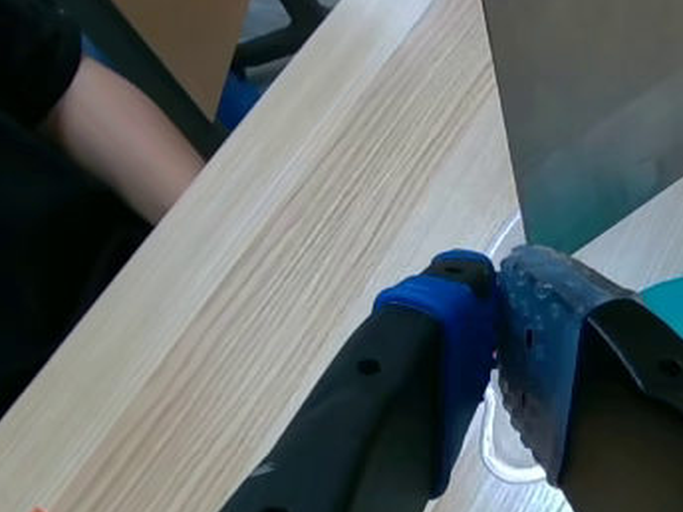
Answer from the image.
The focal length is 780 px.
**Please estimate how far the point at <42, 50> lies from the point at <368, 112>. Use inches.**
approximately 14.6 inches

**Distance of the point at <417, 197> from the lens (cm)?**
approximately 34.6 centimeters

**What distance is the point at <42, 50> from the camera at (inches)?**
approximately 25.9 inches

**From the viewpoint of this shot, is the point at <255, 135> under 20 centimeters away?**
no

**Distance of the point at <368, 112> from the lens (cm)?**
approximately 40.3 centimeters

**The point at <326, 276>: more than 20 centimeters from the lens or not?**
yes

